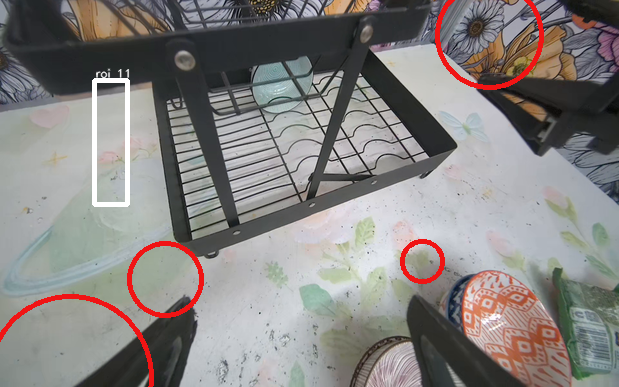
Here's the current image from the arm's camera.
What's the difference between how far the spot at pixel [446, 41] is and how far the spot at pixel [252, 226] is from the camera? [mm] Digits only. 423
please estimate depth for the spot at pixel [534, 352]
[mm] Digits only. 233
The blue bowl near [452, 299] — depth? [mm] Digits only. 238
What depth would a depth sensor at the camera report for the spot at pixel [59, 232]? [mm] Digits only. 275
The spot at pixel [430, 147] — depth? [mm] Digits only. 379
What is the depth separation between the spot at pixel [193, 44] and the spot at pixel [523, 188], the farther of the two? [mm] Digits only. 316
